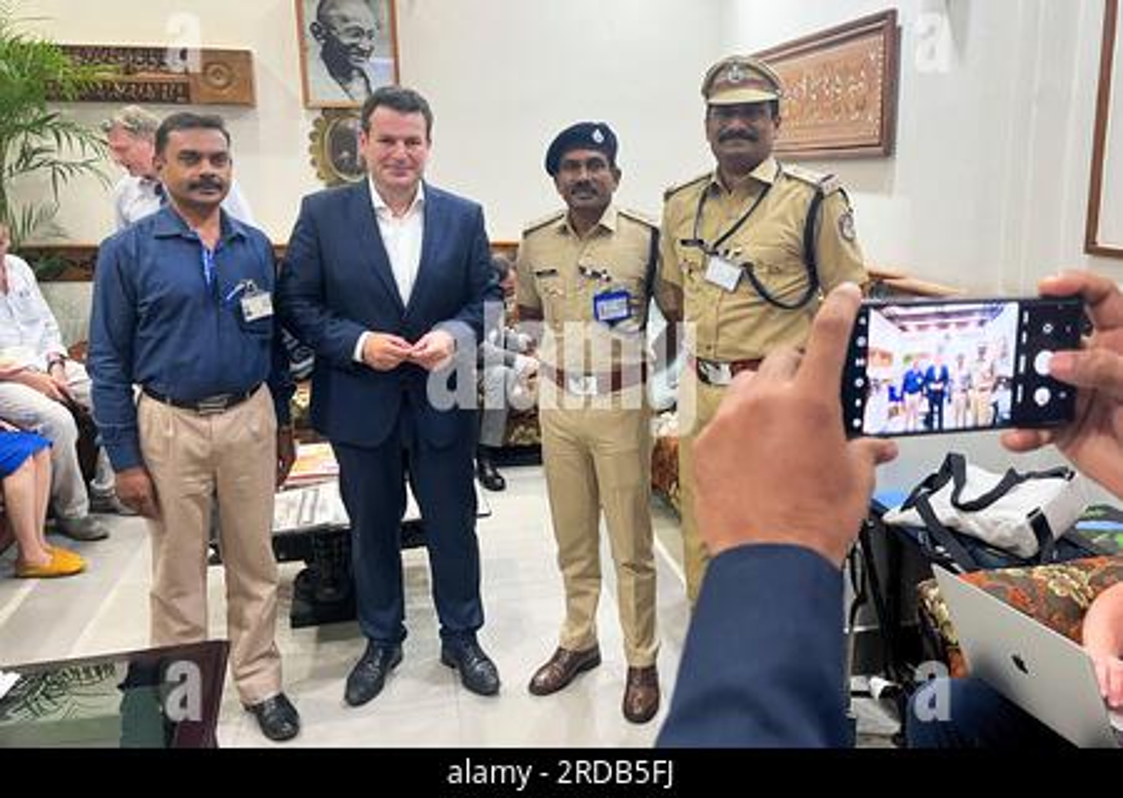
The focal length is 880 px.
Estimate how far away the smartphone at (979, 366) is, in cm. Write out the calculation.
Edge pixels: (848, 348), (1081, 345)
Physical span across the line of sight ≈ 23.6 cm
Span in pixels = √((1081 - 848)² + (348 - 345)²) = 233 px
Depth = focal length · physical span / span in pixels = 880 · 23.6 / 233 = 89.1 cm
